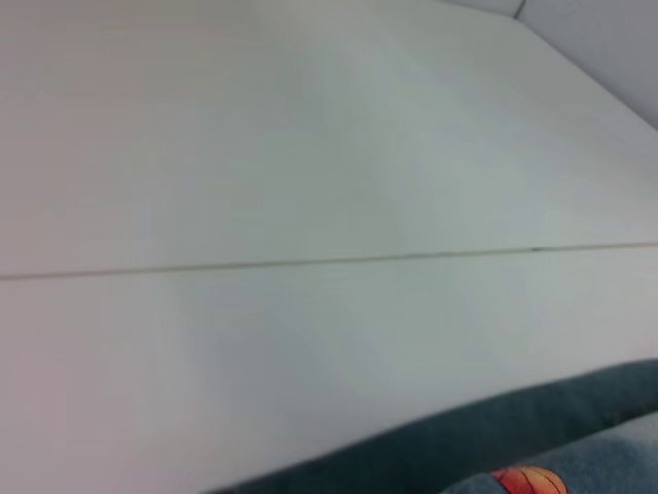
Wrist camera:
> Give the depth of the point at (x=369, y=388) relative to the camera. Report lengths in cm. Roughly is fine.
About 36 centimetres
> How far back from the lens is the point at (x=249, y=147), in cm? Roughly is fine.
About 51 centimetres
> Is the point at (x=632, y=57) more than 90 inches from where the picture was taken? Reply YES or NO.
NO
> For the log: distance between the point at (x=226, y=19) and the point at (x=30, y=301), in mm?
About 454 millimetres
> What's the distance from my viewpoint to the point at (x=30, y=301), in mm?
About 328 millimetres
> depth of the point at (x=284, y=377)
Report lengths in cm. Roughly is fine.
About 35 centimetres
